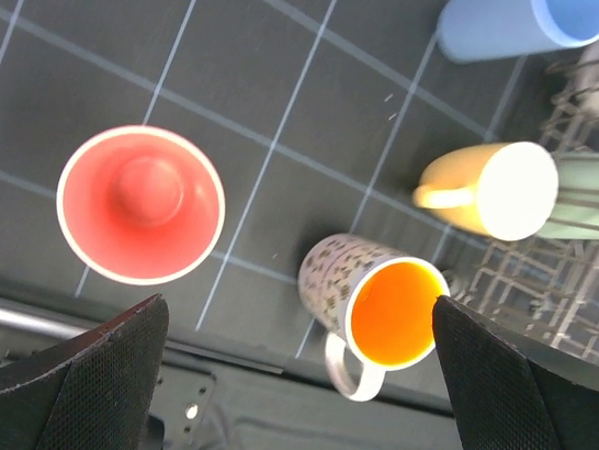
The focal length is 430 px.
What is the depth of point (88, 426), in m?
0.095
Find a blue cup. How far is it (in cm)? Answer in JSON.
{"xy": [485, 24], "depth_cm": 34.8}
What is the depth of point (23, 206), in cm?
32.7
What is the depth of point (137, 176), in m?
0.348
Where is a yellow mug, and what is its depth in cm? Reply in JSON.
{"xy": [495, 191], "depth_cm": 34.5}
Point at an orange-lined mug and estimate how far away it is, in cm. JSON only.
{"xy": [372, 293], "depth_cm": 42.2}
